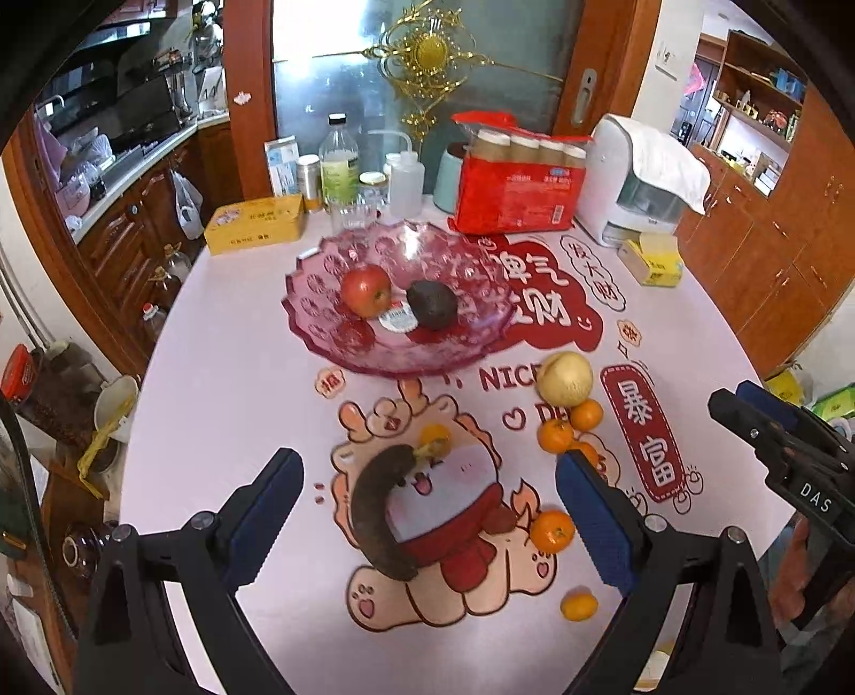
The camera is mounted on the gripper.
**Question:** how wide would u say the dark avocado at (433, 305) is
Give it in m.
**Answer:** 0.058

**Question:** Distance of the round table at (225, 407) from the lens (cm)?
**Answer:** 33.1

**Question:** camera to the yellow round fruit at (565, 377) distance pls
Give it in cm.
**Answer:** 32.7

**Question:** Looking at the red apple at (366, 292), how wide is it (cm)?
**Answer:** 6.2

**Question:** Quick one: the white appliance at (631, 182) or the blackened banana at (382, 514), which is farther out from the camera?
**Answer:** white appliance

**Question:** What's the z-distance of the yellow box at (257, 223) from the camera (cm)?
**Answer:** 47.2

